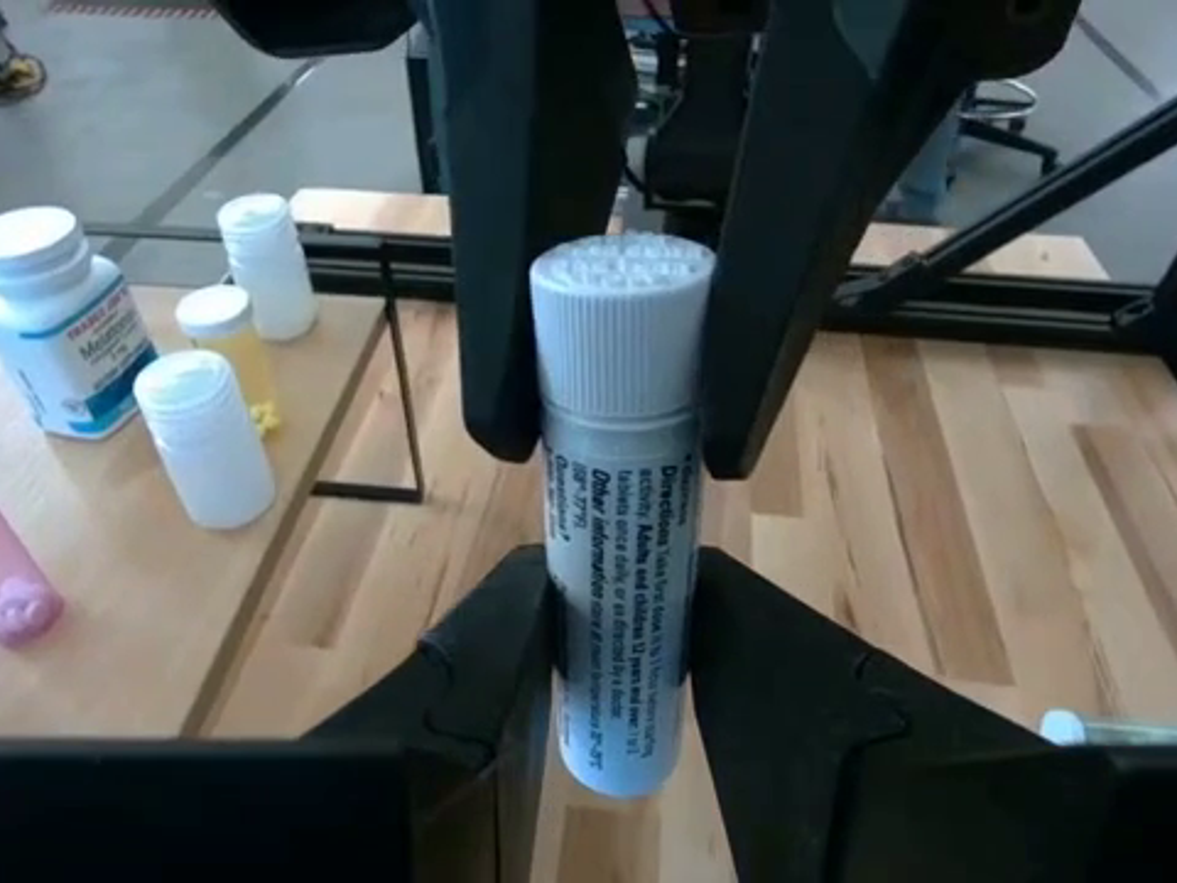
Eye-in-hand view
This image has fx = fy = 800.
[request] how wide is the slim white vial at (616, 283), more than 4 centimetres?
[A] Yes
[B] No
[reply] [B]
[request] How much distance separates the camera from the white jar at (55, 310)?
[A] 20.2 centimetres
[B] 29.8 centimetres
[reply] [B]
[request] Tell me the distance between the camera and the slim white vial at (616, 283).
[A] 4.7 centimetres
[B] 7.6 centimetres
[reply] [B]
